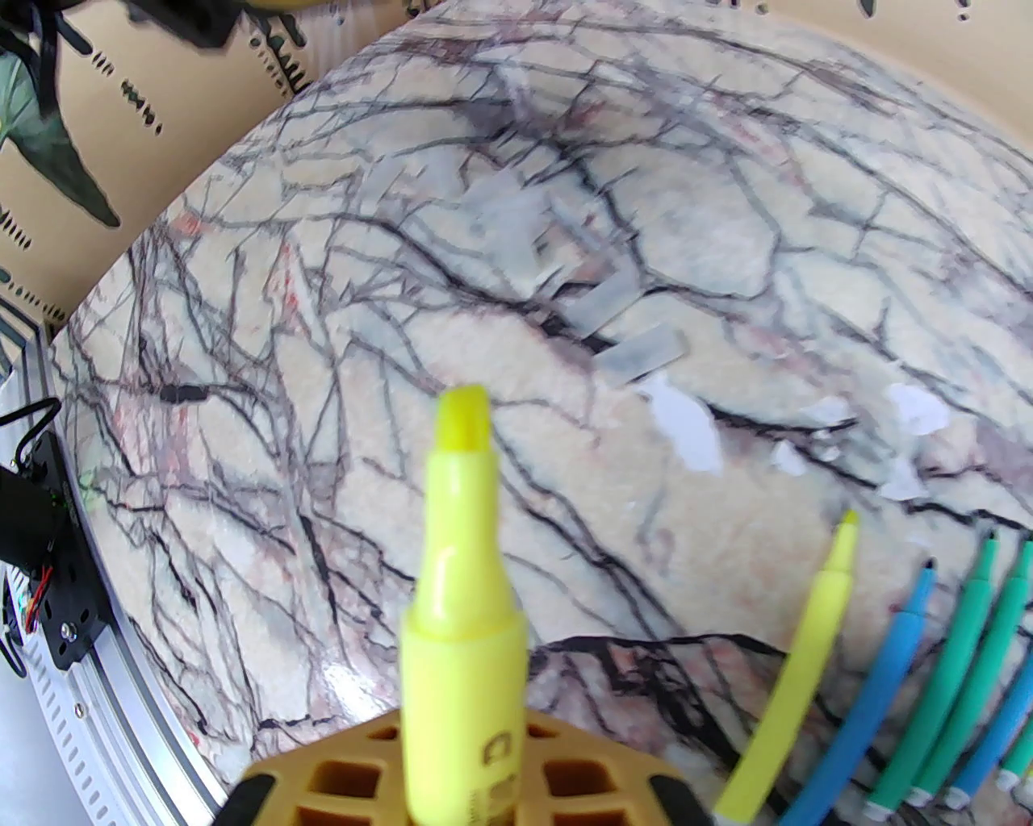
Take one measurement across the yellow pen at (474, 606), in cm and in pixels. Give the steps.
Actual size ≈ 1.1 cm
Endpoints: (411, 606), (516, 606)
Apparent size = 516 - 411 = 105 px
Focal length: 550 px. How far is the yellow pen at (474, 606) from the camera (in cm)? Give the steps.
Distance = focal length · actual size / apparent size = 550 · 1.1 / 105 = 5.8 cm
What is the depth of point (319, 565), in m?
0.223
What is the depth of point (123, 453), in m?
0.300
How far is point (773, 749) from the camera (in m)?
0.128
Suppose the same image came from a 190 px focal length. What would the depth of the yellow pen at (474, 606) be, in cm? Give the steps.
Distance = focal length · actual size / apparent size = 190 · 1.1 / 105 = 2.0 cm
